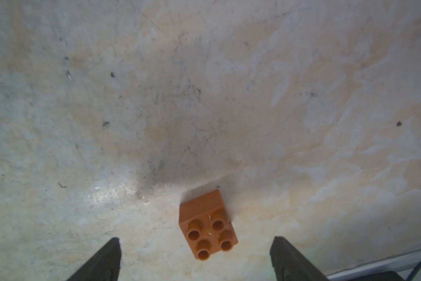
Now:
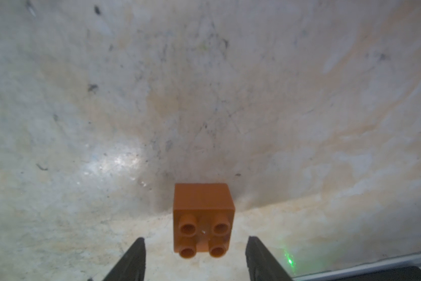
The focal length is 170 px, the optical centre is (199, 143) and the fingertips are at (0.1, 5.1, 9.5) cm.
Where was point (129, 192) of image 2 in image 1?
[129, 205]
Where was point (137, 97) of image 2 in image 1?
[138, 129]
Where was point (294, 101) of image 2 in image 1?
[254, 128]
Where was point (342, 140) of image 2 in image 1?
[297, 155]
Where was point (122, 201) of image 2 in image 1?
[124, 213]
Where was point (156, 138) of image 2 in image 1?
[152, 159]
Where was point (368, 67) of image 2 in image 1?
[303, 102]
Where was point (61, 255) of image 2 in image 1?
[67, 267]
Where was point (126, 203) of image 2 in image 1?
[127, 215]
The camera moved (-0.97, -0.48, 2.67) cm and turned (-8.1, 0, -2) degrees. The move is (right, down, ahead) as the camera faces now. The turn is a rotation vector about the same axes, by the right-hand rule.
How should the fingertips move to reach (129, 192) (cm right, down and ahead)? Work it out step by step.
Same point in image 1: (129, 205)
Lens distortion: small, but non-square pixels can throw off triangulation
Depth ≈ 9.9 cm
Right of the camera ≈ -4.1 cm
Down from the camera ≈ 2.7 cm
From the fingertips = (right, down, depth) - fingertips = (-4.1, 2.7, 9.9) - (0.1, 5.1, 9.5) = (-4.2, -2.4, 0.4) cm
Between the fingers? no
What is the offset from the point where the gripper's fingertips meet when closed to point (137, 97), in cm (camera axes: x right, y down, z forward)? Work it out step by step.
Same point in image 1: (138, 129)
Lens distortion: small
With the camera's turn undone = (138, 129) rotated by (8.1, 0, 2) degrees = (138, 102)
Disparity in y = 102 - 97 = 5 px, too small to triangulate
Depth ≈ 7.7 cm
Right of the camera ≈ -2.8 cm
Down from the camera ≈ -1.9 cm
From the fingertips = (right, down, depth) - fingertips = (-2.8, -1.9, 7.7) - (0.1, 5.1, 9.5) = (-2.9, -7.0, -1.8) cm
Between the fingers? no
